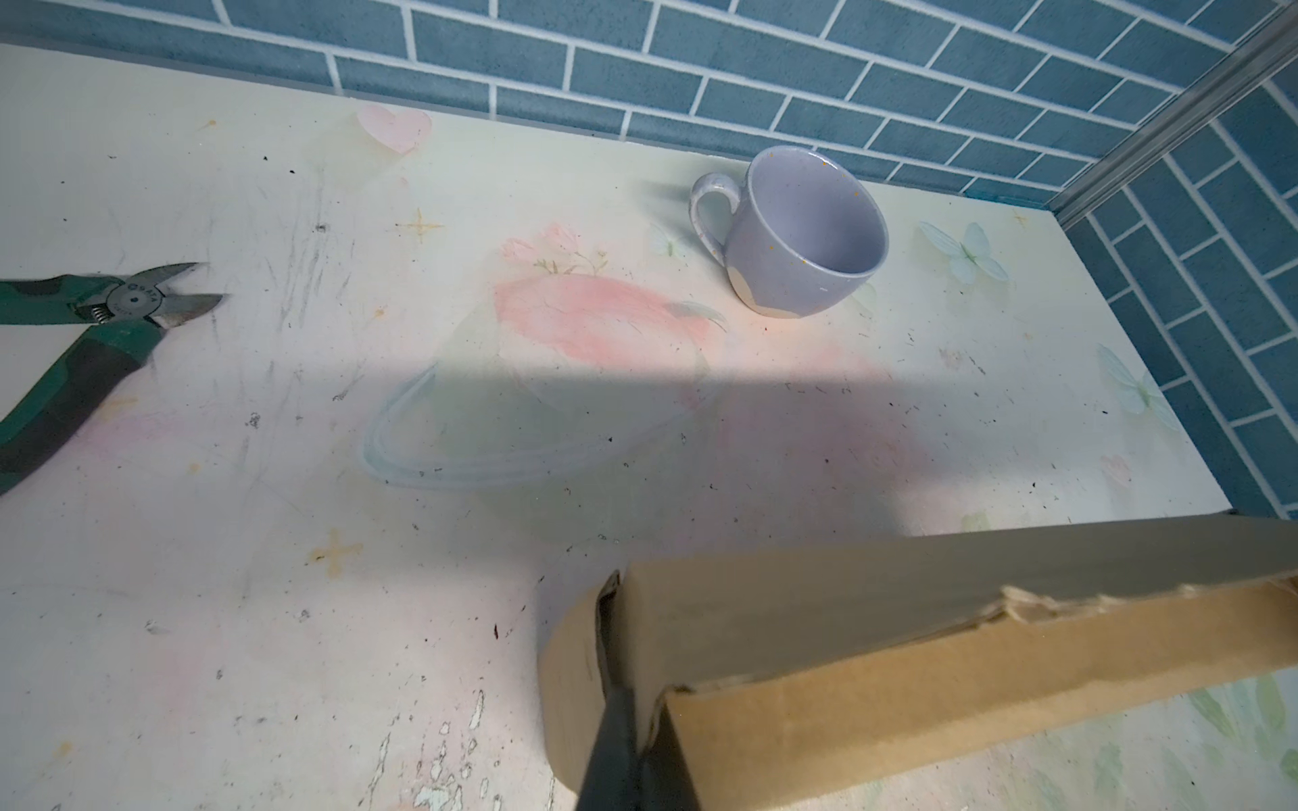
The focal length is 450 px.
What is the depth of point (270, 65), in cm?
33.9
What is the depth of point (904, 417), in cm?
38.5
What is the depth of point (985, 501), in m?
0.376
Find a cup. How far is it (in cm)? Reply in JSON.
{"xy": [791, 268], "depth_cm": 31.7}
